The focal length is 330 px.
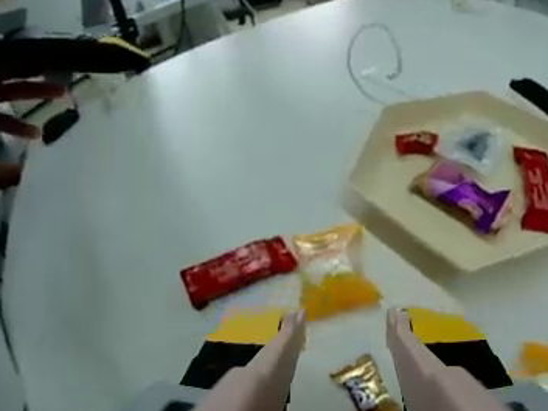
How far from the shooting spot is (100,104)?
0.612 metres

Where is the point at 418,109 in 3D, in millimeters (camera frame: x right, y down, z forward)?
(143, -96, 296)

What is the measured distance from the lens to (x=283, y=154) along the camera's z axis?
33.9 cm

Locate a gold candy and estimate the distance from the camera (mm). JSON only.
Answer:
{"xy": [362, 390], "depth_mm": 165}

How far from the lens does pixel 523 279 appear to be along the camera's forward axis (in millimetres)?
175

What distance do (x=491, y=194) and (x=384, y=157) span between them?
10.4cm

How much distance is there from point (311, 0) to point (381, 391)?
4.738 metres

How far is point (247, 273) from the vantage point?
0.767ft

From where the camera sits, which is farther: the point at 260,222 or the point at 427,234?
the point at 260,222

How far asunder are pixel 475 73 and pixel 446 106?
15.2 centimetres

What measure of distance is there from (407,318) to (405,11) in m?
0.768

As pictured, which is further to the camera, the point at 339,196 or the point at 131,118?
the point at 131,118

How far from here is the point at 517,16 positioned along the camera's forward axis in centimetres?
53.0

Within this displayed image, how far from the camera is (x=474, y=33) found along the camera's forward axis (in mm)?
477

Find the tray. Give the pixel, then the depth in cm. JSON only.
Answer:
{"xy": [378, 207], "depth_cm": 21.7}

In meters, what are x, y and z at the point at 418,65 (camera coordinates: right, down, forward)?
(0.207, -0.204, 0.415)

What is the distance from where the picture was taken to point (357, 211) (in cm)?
26.1

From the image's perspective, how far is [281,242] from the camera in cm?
25.2

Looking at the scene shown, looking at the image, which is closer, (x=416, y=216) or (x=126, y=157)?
(x=416, y=216)
